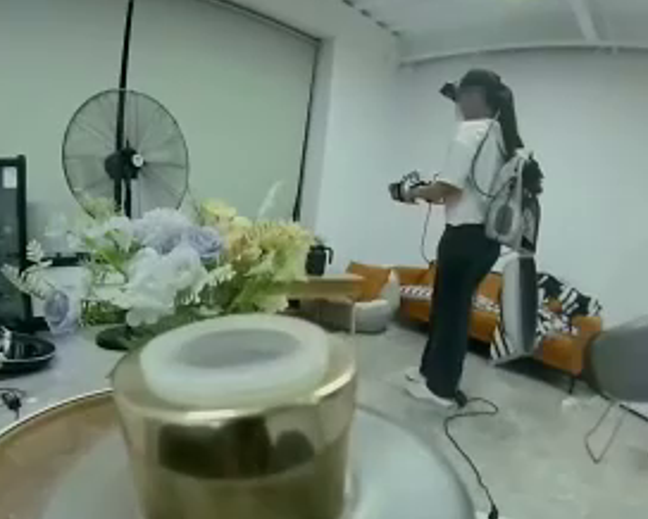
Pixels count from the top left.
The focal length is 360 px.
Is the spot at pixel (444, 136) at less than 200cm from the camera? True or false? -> False
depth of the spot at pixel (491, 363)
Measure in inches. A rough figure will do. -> 102in.
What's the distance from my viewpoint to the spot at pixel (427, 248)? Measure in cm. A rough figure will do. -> Looks like 377cm.
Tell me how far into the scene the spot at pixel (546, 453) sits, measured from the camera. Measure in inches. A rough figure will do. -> The spot at pixel (546, 453) sits about 54in away.
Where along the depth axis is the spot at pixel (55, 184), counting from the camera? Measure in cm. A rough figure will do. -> Roughly 201cm.
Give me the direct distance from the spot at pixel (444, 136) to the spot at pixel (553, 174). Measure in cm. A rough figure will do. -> approx 109cm
